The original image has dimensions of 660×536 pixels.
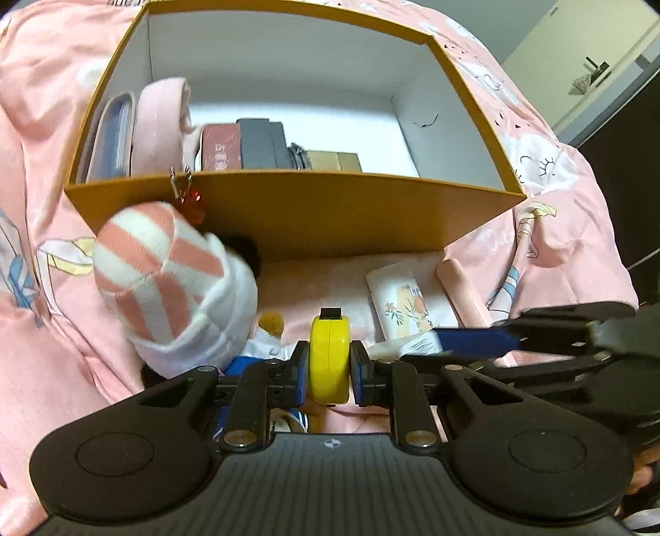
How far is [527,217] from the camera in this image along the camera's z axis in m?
0.30

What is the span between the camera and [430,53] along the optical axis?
0.807 feet

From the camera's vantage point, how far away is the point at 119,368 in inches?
5.99

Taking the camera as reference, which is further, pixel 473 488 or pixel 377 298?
pixel 377 298

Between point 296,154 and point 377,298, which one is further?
point 377,298

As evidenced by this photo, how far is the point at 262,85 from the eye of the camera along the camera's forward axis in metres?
0.27

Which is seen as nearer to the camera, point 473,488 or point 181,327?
point 473,488

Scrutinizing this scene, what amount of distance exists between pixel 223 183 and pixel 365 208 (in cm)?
8.3

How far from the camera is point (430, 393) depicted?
0.09m

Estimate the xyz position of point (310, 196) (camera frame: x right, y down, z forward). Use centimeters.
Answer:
(-1.2, -4.2, 14.8)

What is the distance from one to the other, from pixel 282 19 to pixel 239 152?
0.17 m

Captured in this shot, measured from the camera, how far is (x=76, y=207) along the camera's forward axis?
104 mm

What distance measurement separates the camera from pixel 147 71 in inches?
7.37

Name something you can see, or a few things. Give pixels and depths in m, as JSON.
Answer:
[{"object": "yellow tape measure", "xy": [329, 358], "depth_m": 0.129}, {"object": "cream tube", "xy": [402, 301], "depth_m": 0.240}, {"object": "half-filled orange box", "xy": [351, 215], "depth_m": 0.177}]

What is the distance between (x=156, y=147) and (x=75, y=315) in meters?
0.13

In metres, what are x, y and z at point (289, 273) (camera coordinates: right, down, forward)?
(-0.033, -0.006, 0.223)

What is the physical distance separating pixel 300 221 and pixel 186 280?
79 millimetres

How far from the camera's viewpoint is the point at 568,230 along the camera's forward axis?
0.28 metres
